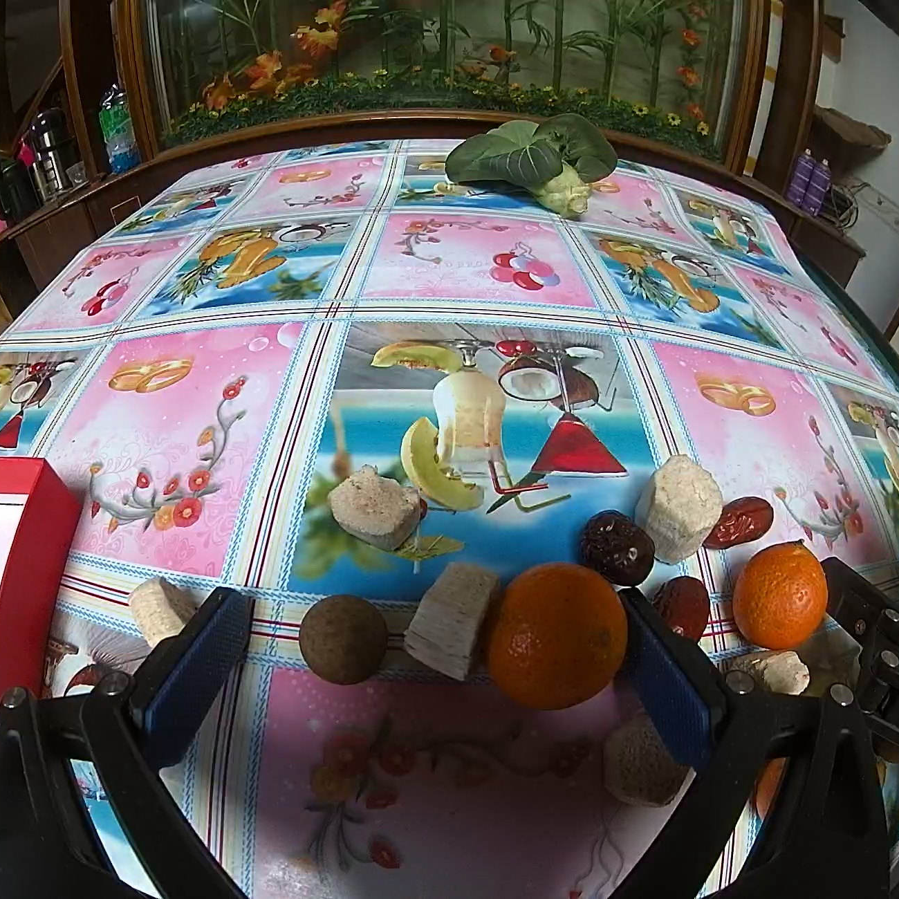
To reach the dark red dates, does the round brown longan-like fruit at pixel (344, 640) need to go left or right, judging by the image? Right
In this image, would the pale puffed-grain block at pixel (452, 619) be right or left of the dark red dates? Left
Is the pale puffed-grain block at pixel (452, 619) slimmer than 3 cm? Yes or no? Yes
